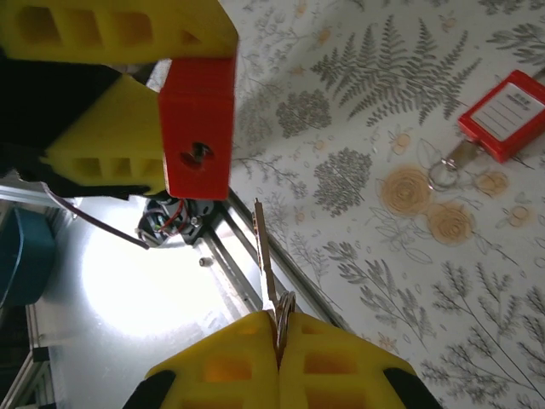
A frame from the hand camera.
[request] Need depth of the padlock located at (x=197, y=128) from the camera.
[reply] 3.7 inches.
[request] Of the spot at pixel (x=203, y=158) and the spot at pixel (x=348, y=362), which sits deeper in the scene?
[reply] The spot at pixel (x=203, y=158).
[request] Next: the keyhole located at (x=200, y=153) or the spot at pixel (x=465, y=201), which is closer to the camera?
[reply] The keyhole located at (x=200, y=153).
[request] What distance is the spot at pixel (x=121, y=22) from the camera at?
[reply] 3.6 inches.
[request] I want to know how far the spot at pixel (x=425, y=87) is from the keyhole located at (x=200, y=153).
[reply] 9.2 inches.
